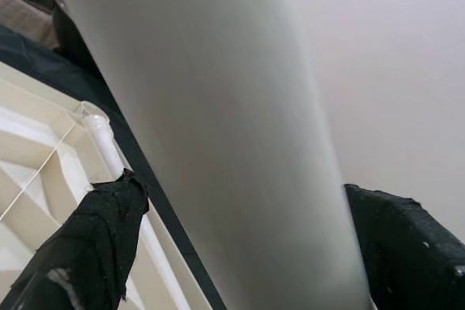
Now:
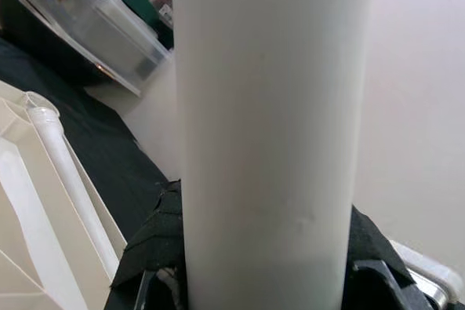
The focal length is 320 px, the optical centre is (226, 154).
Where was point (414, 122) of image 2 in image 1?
[460, 118]
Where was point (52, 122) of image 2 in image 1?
[104, 127]
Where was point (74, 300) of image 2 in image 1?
hidden
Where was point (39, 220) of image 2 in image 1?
hidden
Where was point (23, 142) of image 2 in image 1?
[80, 145]
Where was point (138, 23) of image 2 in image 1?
hidden
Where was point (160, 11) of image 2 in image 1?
hidden
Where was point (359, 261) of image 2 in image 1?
on the gripper
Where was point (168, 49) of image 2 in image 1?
hidden
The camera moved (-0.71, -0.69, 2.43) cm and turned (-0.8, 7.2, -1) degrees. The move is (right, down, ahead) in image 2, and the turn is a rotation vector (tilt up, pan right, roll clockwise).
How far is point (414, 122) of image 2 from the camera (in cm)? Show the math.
Same point in image 1: (460, 118)
Lens distortion: small
Corrected for the turn = (460, 118) rotated by (0.8, -7.2, 1) degrees = (404, 120)
Parallax in x = 404 - 414 = -10 px
Pixels from centre = 404 - 226 = 178 px
Depth = (focal length * move right - pixels from centre * move ahead) / parallax = (320 * (-0.71) - 178 * 2.43) / (-10) = (-227.2 - 432.54) / (-10) = -659.74 / (-10) = 66.0 cm
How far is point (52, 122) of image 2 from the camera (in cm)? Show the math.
Same point in image 1: (104, 127)
Lens distortion: small
Corrected for the turn = (104, 127) rotated by (0.8, -7.2, 1) degrees = (56, 118)
Parallax in x = 56 - 52 = 4 px, too small to triangulate
Depth ~ 42.9 cm
